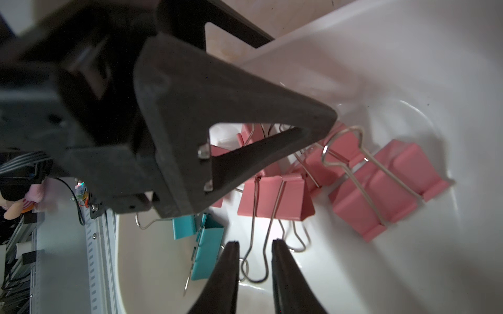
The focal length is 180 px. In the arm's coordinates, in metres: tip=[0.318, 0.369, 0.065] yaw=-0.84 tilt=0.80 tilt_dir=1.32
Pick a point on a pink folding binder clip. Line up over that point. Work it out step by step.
Pink folding binder clip: pixel (344, 152)
Where the gripper would land: (285, 234)
Error right in the image ≈ 0.046 m
Error up in the image ≈ 0.056 m
Image right, in the arm's axes = (cos(yaw), sin(yaw)) = (cos(-0.84), sin(-0.84)) = (0.667, -0.745)
Image up, in the arm's axes = (-sin(yaw), cos(yaw)) = (0.745, 0.667)
Move = error right × image right + error up × image up = 0.046 × (0.667, -0.745) + 0.056 × (0.745, 0.667) = (0.072, 0.003) m
Target = tip + move = (0.318, 0.369) + (0.072, 0.003) = (0.390, 0.372) m
Length of the move = √(0.072² + 0.003²) = 0.072 m
Lined up to begin with (within 0.02 m)? 0.072 ≥ 0.02, so no
